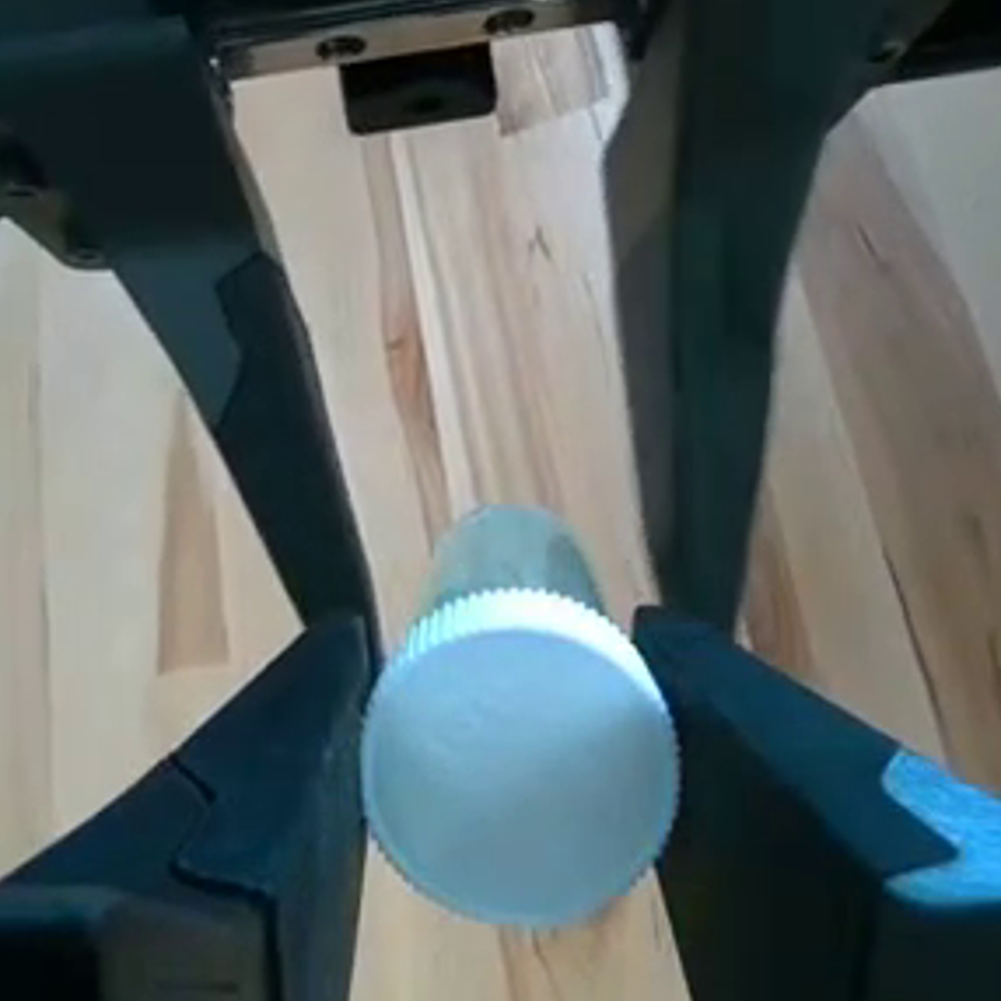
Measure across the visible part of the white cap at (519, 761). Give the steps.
Real size ≈ 2.7 cm
Endpoints: (519, 589), (519, 925)
Size in pixels = 925 - 589 = 336 px
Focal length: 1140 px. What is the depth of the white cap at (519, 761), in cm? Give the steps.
Depth = focal length * real size / size in pixels = 1140 * 2.7 / 336 = 9.2 cm
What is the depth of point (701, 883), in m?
0.084
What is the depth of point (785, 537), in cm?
35.1
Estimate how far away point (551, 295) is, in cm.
40.7
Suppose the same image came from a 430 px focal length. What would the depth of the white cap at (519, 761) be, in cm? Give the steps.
Depth = focal length * real size / size in pixels = 430 * 2.7 / 336 = 3.5 cm
